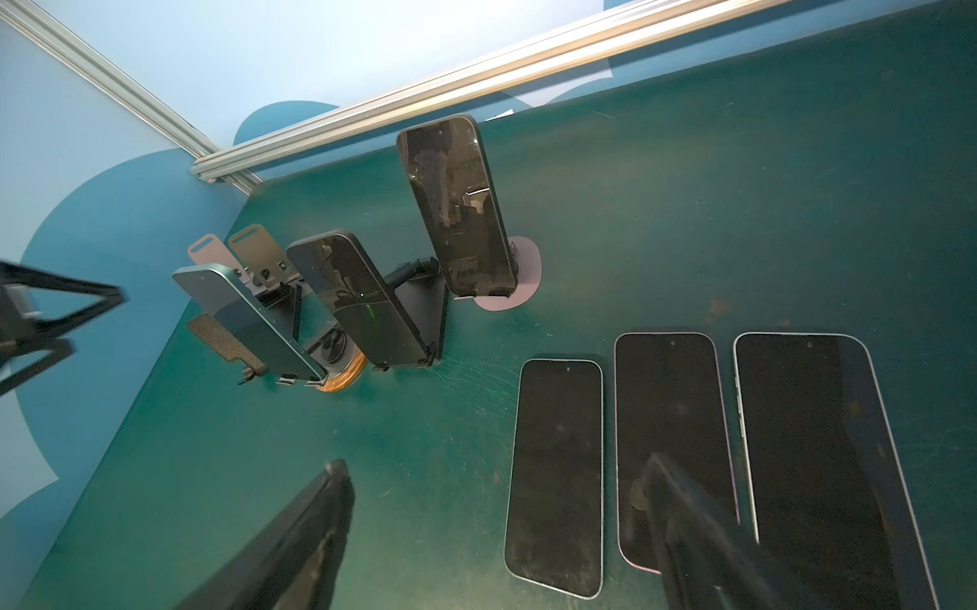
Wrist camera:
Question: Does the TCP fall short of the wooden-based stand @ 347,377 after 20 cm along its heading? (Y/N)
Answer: Y

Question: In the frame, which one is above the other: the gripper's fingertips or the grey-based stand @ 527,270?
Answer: the grey-based stand @ 527,270

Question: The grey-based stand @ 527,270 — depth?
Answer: 36.1 cm

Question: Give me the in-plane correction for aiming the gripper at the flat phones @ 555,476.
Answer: right 5.2 cm / down 15.6 cm

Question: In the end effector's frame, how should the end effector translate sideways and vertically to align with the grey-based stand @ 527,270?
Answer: right 4.2 cm / down 6.6 cm

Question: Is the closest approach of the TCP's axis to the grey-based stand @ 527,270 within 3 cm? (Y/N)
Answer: N

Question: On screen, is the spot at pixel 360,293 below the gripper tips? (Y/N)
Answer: N

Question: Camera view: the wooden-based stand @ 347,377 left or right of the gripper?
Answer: left

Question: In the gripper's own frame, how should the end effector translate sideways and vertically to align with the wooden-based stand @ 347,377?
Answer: left 16.0 cm / down 17.8 cm

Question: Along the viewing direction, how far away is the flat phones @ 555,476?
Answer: 26.2 cm

